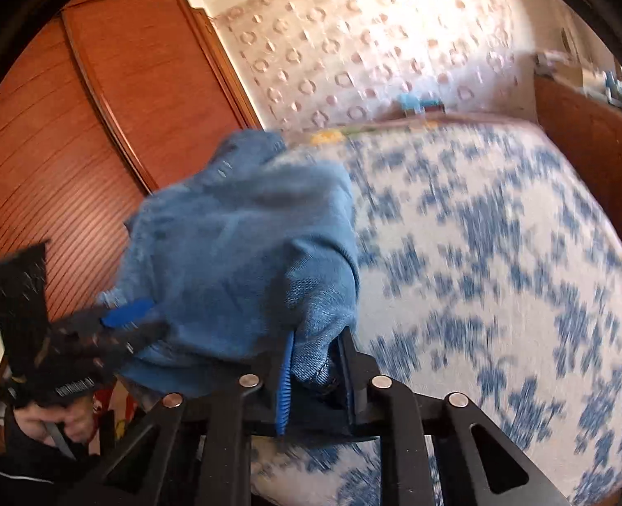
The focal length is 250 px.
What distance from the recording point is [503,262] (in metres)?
0.164

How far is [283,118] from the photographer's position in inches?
81.87

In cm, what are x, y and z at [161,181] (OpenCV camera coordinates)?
(-57.1, -28.5, 85.7)

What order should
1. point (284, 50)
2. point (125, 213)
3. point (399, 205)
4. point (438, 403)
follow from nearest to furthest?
point (438, 403) → point (399, 205) → point (125, 213) → point (284, 50)

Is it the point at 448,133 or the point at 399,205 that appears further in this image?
the point at 448,133

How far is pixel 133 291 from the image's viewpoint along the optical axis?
223 mm

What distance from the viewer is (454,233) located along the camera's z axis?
0.206 m

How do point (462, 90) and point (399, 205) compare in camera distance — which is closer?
point (399, 205)

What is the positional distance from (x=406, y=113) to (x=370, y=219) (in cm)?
176.6

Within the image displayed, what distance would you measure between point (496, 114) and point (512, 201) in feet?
6.231

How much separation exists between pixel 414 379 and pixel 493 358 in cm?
5.3

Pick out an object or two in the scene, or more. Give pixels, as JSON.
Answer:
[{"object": "wooden wardrobe", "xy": [91, 133]}, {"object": "jeans", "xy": [243, 252]}]

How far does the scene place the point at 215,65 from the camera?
1.030 metres

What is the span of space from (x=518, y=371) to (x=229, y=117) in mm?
1432

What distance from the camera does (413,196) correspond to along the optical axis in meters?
0.266

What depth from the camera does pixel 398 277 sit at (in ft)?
0.643

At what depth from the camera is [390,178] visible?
30.9 centimetres

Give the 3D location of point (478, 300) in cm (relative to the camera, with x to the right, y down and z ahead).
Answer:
(11.7, 3.1, 15.4)
